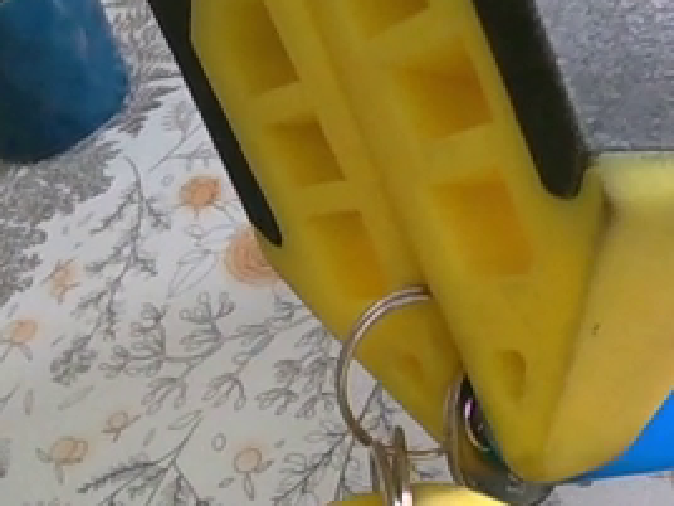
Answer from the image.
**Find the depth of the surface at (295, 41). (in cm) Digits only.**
9.4

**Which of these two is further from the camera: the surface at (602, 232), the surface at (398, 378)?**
surface at (398, 378)

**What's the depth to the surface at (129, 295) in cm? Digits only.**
39.6

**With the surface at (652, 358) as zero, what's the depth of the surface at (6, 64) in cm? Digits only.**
34.3

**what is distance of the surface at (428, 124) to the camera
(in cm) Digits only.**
8.7

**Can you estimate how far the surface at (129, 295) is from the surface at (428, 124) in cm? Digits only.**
32.3

